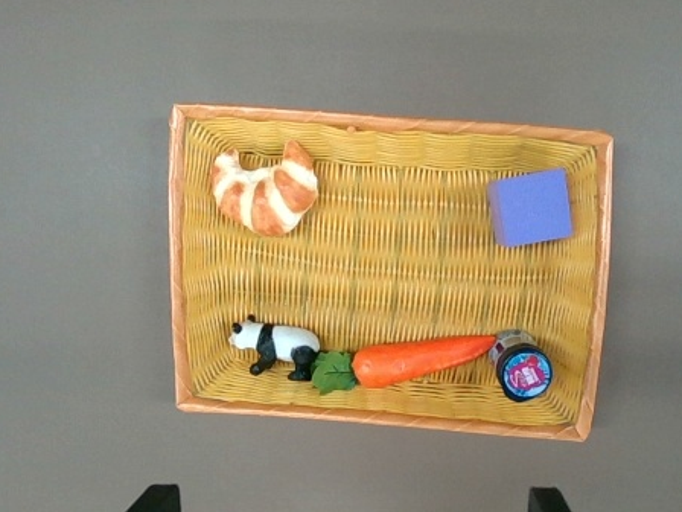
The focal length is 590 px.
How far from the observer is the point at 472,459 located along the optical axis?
1.980 feet

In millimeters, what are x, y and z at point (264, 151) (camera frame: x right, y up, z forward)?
(-74, 101, 594)

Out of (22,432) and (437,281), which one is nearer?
(437,281)

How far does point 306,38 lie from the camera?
594 millimetres

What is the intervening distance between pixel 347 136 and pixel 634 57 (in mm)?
288

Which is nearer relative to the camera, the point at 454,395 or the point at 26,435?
the point at 454,395

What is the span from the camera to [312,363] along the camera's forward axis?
0.582 m

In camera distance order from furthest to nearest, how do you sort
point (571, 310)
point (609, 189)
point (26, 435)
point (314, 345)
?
1. point (26, 435)
2. point (314, 345)
3. point (571, 310)
4. point (609, 189)

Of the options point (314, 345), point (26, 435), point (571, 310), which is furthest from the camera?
point (26, 435)

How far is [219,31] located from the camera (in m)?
0.603

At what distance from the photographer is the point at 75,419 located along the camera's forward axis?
0.650m

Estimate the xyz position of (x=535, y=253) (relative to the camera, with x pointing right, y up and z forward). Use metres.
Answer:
(0.192, 0.002, 0.571)

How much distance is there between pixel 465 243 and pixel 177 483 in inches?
15.90

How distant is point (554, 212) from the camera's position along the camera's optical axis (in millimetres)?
510

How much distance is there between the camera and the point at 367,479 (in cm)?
61.8

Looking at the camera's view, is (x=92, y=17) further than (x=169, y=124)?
Yes

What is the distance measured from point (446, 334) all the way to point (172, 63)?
38.3cm

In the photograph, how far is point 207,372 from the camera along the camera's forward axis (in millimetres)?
589

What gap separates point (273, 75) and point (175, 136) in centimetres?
11.7

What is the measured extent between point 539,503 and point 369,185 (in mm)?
478

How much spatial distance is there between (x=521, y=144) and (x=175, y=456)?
0.479 metres

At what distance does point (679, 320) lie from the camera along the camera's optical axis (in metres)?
0.569

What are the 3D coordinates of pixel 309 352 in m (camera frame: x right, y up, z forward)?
(-0.030, -0.095, 0.579)
